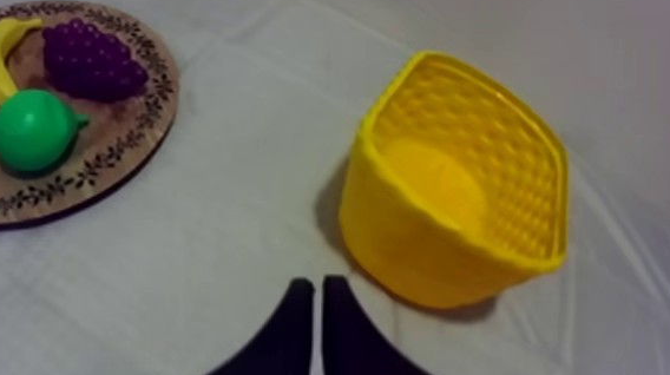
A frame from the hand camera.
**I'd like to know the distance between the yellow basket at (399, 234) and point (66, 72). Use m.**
0.311 metres

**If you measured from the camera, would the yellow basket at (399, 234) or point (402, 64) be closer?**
the yellow basket at (399, 234)

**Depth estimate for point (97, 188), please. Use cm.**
30.8 centimetres

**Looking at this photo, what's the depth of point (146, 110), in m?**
0.372 metres

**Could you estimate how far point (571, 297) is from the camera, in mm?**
429 millimetres

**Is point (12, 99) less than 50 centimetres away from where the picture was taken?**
yep

